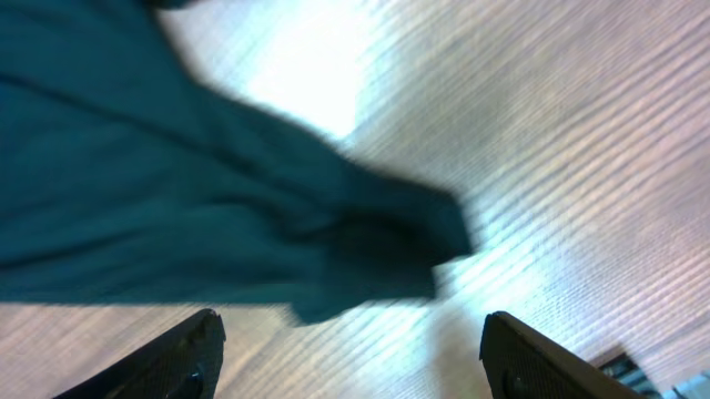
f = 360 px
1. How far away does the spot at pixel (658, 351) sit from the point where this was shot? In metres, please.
0.309
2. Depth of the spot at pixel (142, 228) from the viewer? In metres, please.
0.298
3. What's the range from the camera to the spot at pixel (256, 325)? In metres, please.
0.323
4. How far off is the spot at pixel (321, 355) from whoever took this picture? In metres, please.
0.329
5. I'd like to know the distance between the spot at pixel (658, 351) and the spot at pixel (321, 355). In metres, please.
0.295
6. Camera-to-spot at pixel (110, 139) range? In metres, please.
0.280
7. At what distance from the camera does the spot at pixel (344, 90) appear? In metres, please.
0.262
